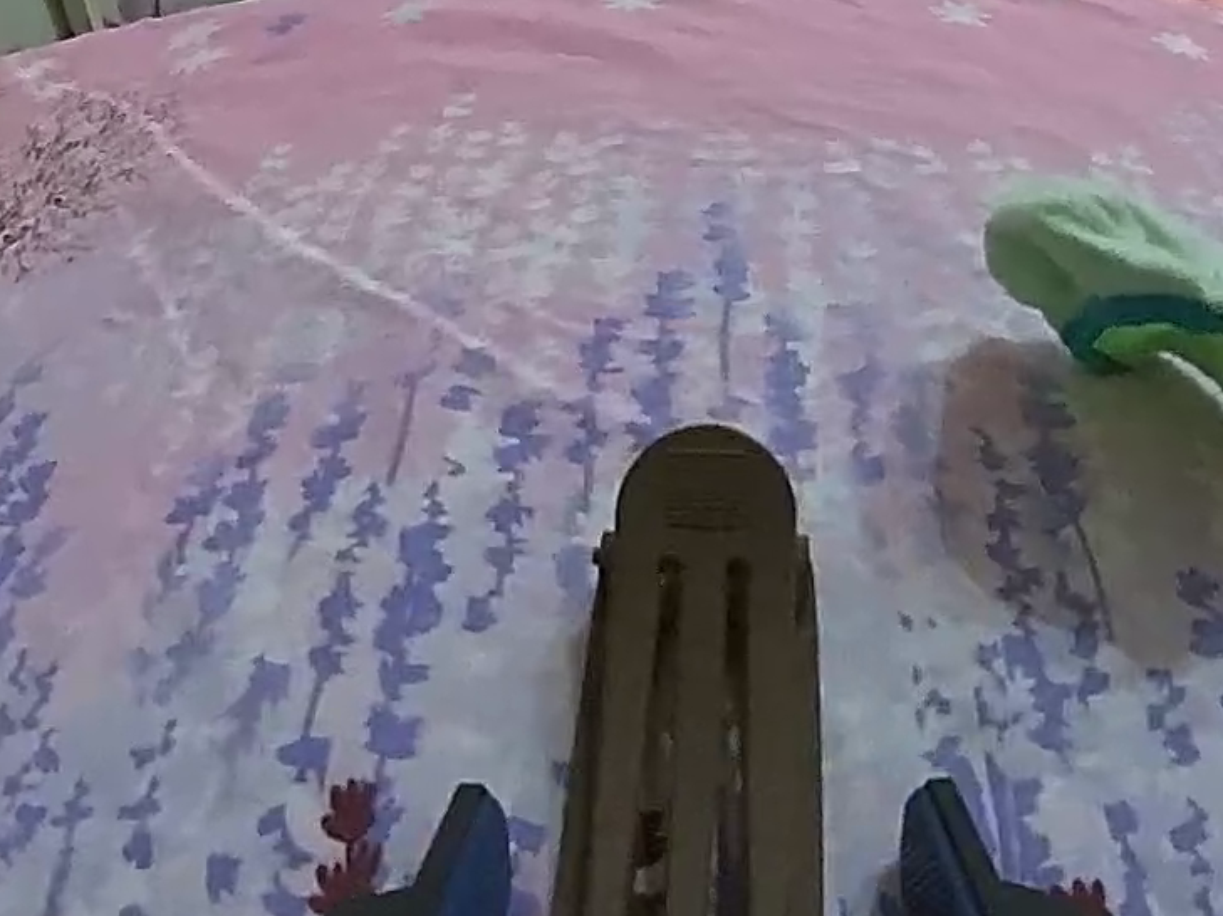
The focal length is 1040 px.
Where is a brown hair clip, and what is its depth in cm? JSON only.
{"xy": [693, 851], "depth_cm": 11.9}
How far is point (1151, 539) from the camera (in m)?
0.160
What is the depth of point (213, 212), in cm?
22.8
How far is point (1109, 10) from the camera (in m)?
0.313
